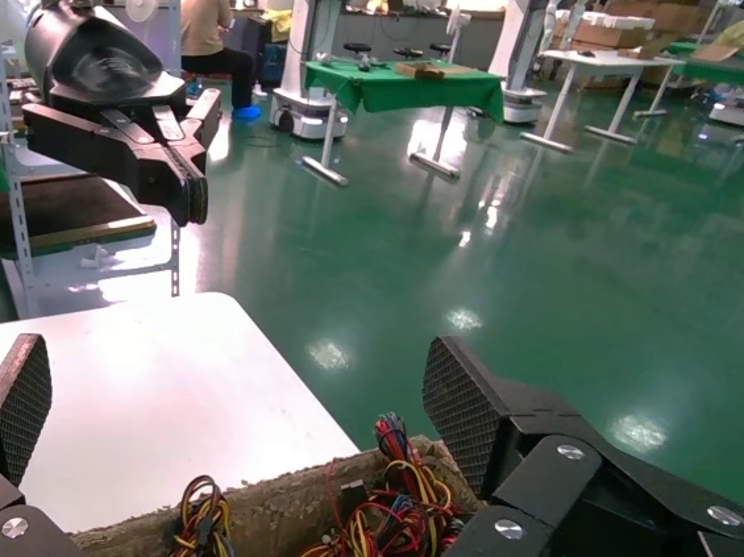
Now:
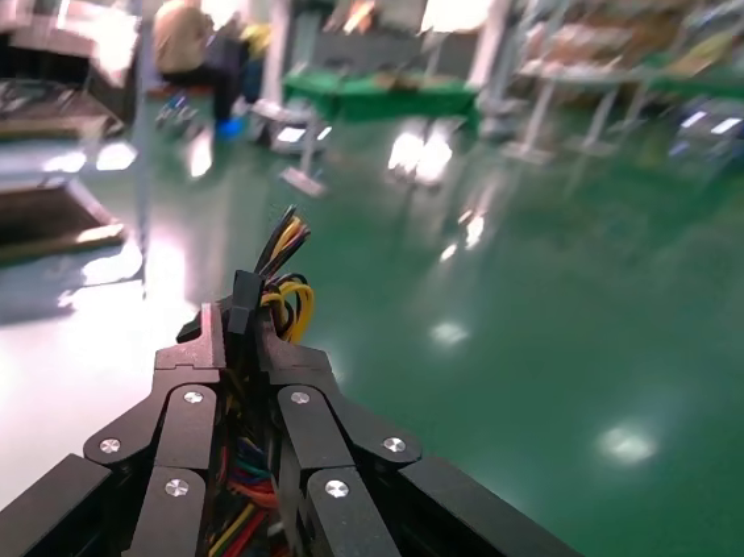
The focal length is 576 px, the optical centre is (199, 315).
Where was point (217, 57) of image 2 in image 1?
[237, 41]
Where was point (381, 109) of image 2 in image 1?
[402, 98]
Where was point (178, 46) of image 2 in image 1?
[199, 31]
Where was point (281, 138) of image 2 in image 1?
[301, 125]
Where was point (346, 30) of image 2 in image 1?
[370, 9]
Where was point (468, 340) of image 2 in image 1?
[479, 327]
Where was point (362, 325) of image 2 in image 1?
[382, 312]
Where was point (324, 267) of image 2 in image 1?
[343, 255]
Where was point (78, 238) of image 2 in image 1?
[111, 226]
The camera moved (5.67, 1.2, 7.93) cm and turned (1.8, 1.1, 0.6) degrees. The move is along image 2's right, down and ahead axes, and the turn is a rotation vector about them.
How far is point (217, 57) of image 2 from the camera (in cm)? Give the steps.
Same point in image 1: (237, 41)
Lens distortion: small
Without the rotation = (237, 41) rotated by (-1.8, -1.1, -0.6) degrees = (223, 63)
Parallax in x = 223 - 217 = 6 px, too small to triangulate
Depth ≈ 486.7 cm
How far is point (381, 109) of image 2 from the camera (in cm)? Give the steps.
Same point in image 1: (402, 98)
Lens distortion: small
Without the rotation = (402, 98) rotated by (-1.8, -1.1, -0.6) degrees = (385, 118)
Parallax in y = 118 - 109 = 9 px, too small to triangulate
Depth ≈ 357.2 cm
